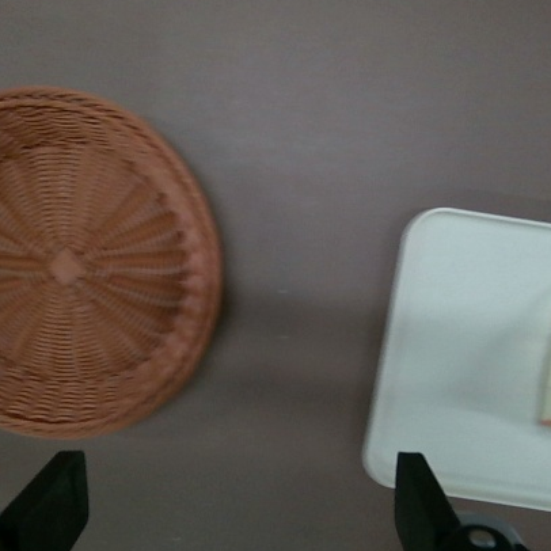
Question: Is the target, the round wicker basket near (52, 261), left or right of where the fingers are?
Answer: Left, as far as I can tell.

